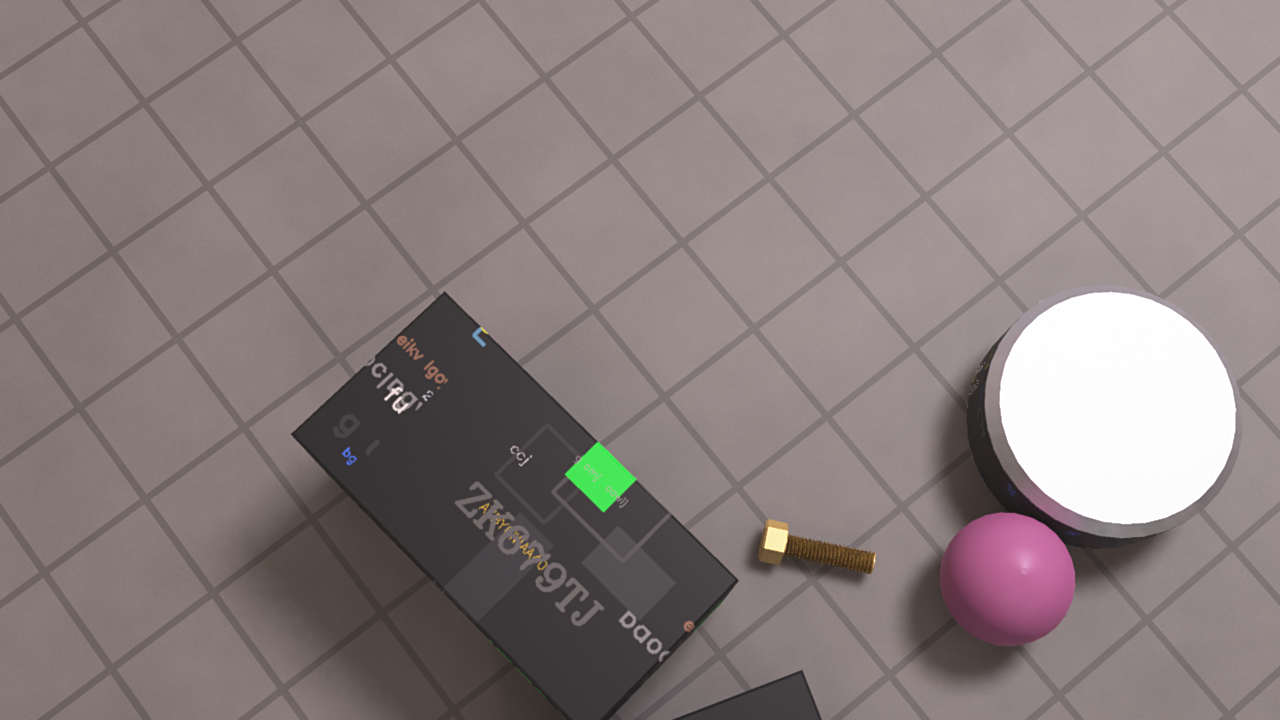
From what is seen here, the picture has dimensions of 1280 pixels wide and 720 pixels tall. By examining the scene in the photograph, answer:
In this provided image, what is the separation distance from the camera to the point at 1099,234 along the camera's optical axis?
0.561m

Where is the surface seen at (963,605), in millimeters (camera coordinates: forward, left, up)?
(496, -102, -78)

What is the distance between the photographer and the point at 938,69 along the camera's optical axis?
0.575m

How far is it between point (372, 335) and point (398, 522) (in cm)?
10.7

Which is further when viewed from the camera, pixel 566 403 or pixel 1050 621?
pixel 566 403

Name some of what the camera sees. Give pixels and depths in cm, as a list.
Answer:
- can (1105, 416): 50.8 cm
- box (516, 512): 45.8 cm

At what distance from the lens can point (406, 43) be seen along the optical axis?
57.2 centimetres

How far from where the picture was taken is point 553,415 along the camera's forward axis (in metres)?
0.466

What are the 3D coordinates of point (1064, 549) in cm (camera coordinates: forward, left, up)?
(49.9, -13.5, -6.0)

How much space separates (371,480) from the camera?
1.507 ft

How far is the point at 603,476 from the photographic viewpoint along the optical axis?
462 mm

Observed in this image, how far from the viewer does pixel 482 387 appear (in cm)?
46.7

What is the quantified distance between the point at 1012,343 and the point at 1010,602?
86mm

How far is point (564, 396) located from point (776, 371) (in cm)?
7.4

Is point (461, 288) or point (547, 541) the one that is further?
point (461, 288)

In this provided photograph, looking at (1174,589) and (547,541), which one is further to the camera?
(1174,589)

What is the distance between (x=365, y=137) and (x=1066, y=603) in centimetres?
28.9

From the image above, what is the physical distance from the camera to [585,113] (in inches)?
22.34
